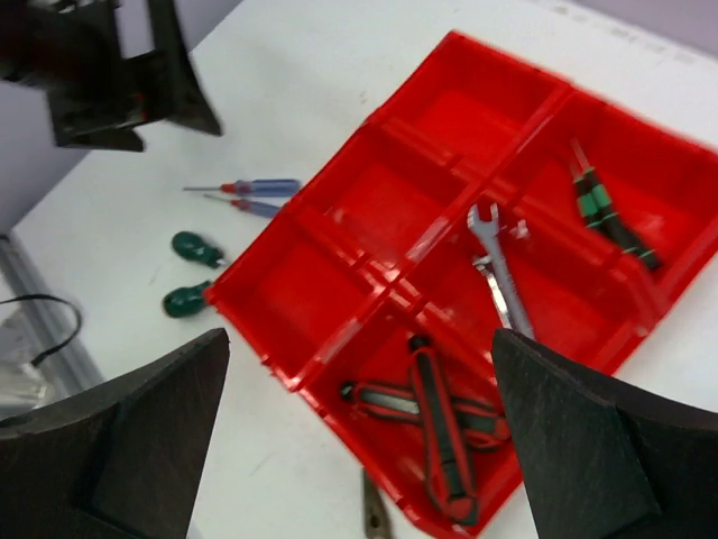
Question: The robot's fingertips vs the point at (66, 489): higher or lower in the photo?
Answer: Higher

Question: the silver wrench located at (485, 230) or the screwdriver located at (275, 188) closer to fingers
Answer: The silver wrench

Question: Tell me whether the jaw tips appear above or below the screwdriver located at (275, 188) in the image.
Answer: Below

